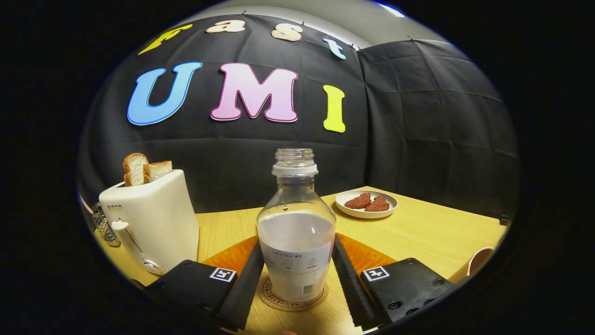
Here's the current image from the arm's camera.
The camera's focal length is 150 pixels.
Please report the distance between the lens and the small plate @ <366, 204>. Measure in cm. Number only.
43
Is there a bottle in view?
yes
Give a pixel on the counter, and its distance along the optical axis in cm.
<418, 232>, 25 cm
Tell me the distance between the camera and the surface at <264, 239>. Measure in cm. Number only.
10
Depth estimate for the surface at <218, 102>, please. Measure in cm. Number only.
41
